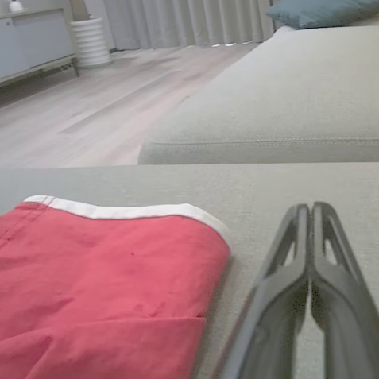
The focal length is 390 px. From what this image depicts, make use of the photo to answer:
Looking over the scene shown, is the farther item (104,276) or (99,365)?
(104,276)

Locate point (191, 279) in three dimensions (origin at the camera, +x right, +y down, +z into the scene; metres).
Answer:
(0.002, 0.052, 0.236)

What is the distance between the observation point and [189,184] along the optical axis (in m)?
0.43

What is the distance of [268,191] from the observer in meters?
0.37

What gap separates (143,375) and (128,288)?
54 millimetres

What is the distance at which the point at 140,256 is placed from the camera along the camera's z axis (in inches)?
10.07

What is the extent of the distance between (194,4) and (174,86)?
165.5cm

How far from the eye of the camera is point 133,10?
4.05 meters

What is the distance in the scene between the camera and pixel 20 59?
282.1cm

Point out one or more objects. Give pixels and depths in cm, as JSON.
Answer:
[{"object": "garment", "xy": [76, 297], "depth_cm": 23.7}]

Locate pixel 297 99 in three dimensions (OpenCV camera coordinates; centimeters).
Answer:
(18.6, -16.1, 67.0)

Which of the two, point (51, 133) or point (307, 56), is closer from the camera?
point (307, 56)

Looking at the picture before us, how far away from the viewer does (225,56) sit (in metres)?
3.25

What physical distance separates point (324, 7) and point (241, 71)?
0.82m

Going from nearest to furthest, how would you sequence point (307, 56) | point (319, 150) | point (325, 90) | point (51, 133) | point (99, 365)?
point (99, 365)
point (319, 150)
point (325, 90)
point (307, 56)
point (51, 133)

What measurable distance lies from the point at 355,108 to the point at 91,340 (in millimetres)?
551

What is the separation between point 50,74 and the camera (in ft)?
11.66

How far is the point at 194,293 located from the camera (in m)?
0.23
